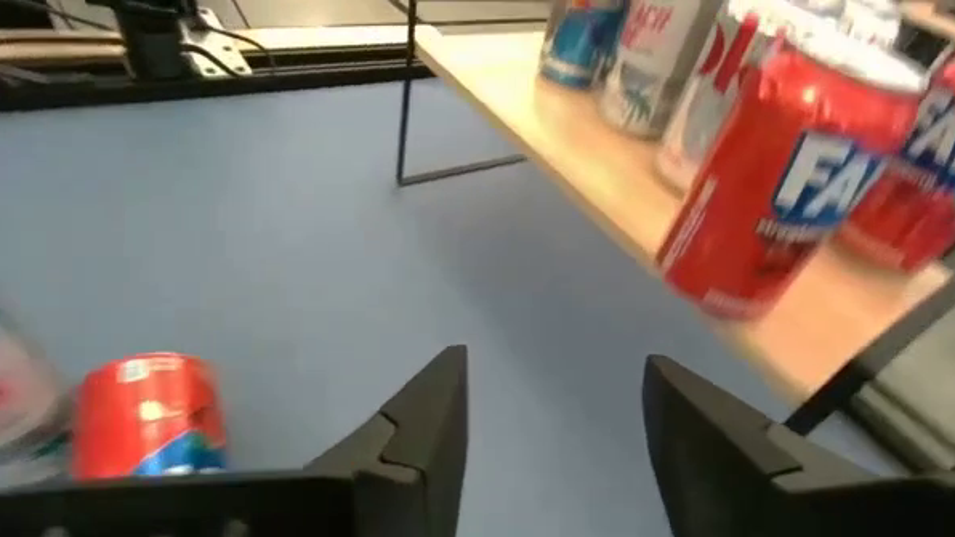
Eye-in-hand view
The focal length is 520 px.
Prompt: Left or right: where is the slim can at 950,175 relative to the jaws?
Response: right

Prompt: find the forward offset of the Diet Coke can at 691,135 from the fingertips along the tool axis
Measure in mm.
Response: approximately 232 millimetres

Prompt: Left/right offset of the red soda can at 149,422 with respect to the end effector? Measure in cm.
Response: 18.6 centimetres to the left

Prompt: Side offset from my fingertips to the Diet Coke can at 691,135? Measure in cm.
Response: 9.6 centimetres to the right

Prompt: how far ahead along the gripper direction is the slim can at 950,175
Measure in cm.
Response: approximately 17.9 centimetres

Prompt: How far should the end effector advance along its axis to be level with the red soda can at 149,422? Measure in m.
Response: approximately 0.113 metres

